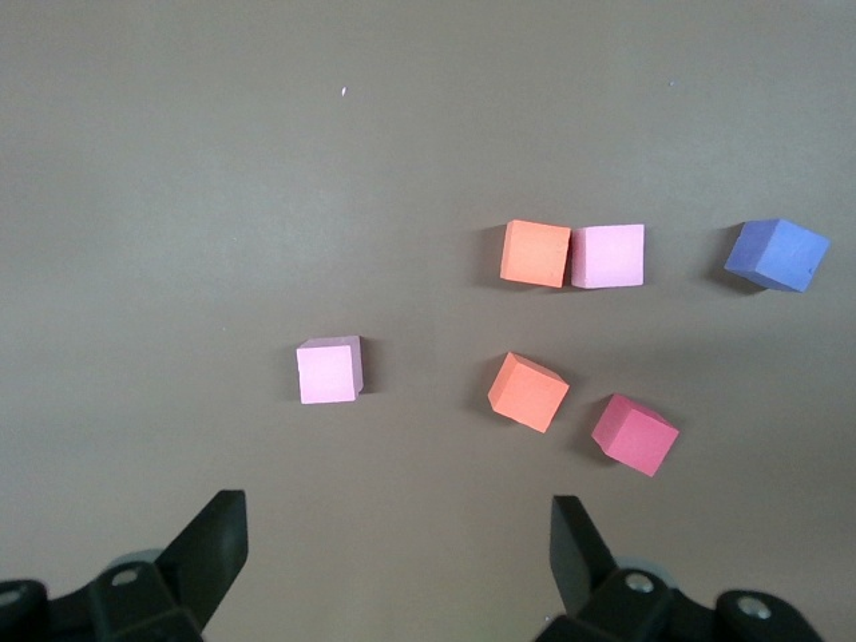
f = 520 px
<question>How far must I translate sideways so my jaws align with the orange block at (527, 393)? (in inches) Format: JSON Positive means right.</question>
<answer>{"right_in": 4.4}</answer>
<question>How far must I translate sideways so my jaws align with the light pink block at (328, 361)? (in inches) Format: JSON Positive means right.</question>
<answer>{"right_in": -4.0}</answer>
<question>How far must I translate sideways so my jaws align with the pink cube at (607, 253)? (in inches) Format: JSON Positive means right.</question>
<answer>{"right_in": 7.5}</answer>
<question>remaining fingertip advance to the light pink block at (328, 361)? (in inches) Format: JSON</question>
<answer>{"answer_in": 15.5}</answer>
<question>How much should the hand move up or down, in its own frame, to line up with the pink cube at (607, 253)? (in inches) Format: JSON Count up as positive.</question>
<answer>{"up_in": 4.1}</answer>
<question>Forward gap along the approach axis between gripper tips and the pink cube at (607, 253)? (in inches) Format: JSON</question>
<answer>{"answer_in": 15.0}</answer>
